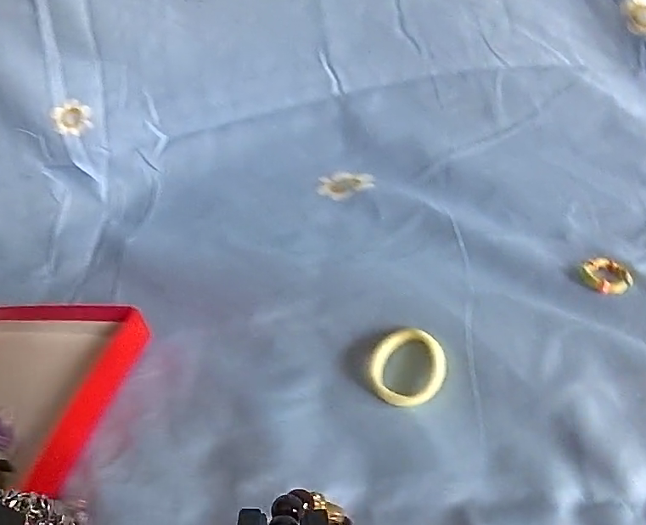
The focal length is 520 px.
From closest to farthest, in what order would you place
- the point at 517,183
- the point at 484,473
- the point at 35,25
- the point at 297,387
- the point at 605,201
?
the point at 484,473 < the point at 297,387 < the point at 605,201 < the point at 517,183 < the point at 35,25

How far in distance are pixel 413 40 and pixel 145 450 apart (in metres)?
0.416

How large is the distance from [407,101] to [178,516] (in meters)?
0.383

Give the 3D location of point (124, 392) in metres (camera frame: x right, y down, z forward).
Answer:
(-0.128, 0.080, 0.311)

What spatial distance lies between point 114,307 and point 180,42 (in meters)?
0.328

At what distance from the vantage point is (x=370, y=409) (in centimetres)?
24.5

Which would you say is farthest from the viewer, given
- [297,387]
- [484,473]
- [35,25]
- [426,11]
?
[35,25]

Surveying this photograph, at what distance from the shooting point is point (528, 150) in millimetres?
393

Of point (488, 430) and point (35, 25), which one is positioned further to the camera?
point (35, 25)

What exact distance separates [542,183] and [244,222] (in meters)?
0.233

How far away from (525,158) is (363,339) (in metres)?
0.218

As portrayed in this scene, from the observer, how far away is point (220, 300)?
34.7 centimetres

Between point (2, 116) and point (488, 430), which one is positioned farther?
point (2, 116)

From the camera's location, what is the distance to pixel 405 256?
1.075 ft

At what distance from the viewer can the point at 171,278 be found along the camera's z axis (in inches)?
15.14

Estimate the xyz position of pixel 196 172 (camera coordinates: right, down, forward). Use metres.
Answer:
(-0.123, -0.093, 0.508)

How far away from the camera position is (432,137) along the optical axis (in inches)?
16.88

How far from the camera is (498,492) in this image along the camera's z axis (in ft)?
0.627

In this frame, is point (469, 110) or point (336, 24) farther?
point (336, 24)

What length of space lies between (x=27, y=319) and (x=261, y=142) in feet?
0.877

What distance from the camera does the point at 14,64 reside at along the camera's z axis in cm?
52.0

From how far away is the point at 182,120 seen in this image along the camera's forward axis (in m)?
0.526

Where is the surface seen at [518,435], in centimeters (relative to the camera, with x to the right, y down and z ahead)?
(8.7, 7.2, 20.9)
